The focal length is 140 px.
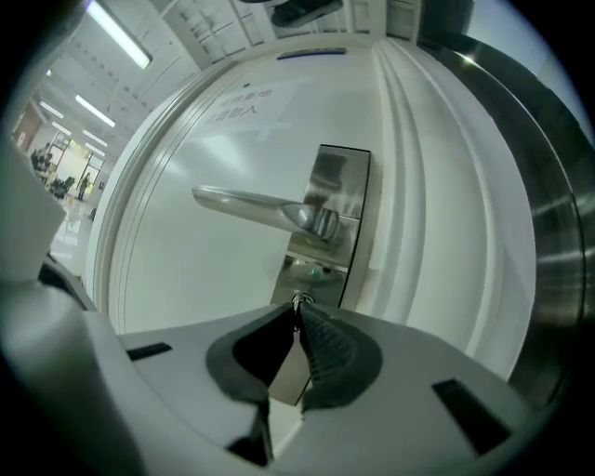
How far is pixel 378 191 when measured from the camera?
0.469 ft

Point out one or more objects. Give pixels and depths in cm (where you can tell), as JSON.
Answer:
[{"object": "steel lever handle", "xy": [250, 204], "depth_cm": 9.7}, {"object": "steel lock plate", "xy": [333, 232], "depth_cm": 9.2}, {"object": "small key", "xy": [301, 300]}]

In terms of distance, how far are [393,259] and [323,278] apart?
0.06m

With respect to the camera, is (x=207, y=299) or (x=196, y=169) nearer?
(x=207, y=299)

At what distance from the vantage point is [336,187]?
0.15 metres

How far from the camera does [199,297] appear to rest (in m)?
0.17

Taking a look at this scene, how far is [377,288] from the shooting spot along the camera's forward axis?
0.326 ft

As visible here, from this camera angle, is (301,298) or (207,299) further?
(207,299)

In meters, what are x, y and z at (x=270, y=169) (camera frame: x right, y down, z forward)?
(-0.039, -0.093, 0.186)

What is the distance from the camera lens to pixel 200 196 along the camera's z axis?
11.0cm

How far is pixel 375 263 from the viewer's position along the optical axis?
0.373ft

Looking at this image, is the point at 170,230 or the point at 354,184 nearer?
the point at 354,184

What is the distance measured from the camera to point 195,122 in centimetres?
30.9

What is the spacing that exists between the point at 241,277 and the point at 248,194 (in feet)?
0.34

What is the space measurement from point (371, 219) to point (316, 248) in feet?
0.22

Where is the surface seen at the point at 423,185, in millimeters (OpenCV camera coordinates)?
(118, -47, 101)

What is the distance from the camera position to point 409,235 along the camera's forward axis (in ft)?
0.32

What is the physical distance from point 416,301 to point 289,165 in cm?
20.4
